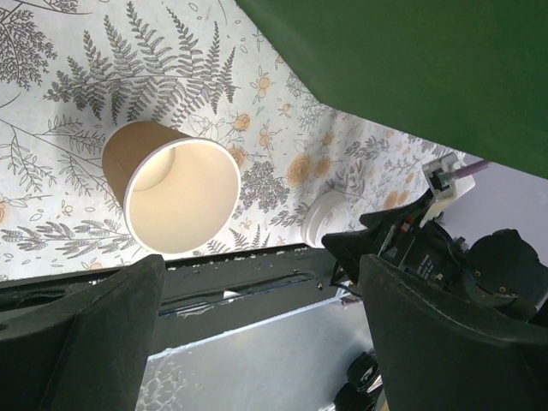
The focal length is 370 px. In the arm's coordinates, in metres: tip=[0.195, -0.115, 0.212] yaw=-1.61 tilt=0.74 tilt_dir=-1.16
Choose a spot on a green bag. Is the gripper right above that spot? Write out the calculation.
Green bag: pixel (495, 76)
Where the gripper would land: (143, 158)
Offset right in the image ~ 0.146 m
Offset up in the image ~ 0.051 m
Image right, in the arm's axes = (cos(yaw), sin(yaw)) = (cos(-1.61), sin(-1.61)) = (-0.039, -0.999)
Image up, in the arm's axes = (-sin(yaw), cos(yaw)) = (0.999, -0.039)
Move = offset right * image right + offset up * image up = 0.146 * (-0.039, -0.999) + 0.051 * (0.999, -0.039) = (0.045, -0.148) m
Goal = tip + move = (0.195, -0.115) + (0.045, -0.148) = (0.240, -0.263) m
Distance to move = sqrt(0.045**2 + (-0.148)**2) = 0.155 m
Lined up (within 0.02 m)? 0.155 >= 0.02, so no
